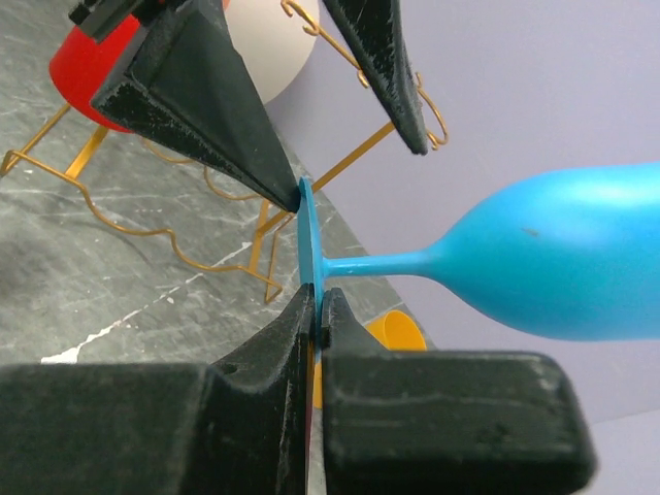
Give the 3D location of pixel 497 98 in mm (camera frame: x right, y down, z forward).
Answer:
(262, -240, 662)

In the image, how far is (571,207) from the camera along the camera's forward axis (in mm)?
152

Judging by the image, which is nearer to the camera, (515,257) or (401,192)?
(515,257)

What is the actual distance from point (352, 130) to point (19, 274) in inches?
23.00

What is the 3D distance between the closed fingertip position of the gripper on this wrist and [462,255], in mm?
57

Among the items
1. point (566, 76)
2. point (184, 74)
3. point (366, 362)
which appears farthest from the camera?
point (566, 76)

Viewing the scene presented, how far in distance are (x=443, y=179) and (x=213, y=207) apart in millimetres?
410

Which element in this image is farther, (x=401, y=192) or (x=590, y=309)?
(x=401, y=192)

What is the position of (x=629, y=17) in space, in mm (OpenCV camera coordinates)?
(405, -316, 558)

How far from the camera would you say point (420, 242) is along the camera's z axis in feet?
2.660

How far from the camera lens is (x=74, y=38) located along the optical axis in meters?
0.293

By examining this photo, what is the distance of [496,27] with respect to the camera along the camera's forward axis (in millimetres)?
627

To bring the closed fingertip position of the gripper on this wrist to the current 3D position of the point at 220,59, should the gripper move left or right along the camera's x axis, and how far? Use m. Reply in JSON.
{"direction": "left", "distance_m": 0.039}

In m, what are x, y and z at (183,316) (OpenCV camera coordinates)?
(-0.185, 0.085, 0.483)

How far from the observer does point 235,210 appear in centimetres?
63.9

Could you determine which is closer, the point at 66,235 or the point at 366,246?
the point at 66,235

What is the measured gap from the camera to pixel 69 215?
1.458 ft

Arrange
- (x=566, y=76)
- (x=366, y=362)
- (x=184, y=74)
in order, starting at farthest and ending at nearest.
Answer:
1. (x=566, y=76)
2. (x=184, y=74)
3. (x=366, y=362)

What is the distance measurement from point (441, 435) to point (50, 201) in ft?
1.710

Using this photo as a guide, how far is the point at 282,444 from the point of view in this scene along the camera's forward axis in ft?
0.193

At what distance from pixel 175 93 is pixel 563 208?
0.145m

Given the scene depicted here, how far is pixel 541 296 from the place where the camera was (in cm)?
15.5

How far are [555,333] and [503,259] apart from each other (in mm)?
41

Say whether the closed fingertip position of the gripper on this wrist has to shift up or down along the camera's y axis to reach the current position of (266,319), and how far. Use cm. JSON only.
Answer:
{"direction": "down", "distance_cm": 8.8}

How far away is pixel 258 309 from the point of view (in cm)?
57.1

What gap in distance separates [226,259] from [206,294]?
6.9 centimetres

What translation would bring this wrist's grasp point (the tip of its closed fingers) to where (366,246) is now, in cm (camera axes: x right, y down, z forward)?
(6.4, -1.2, 71.7)
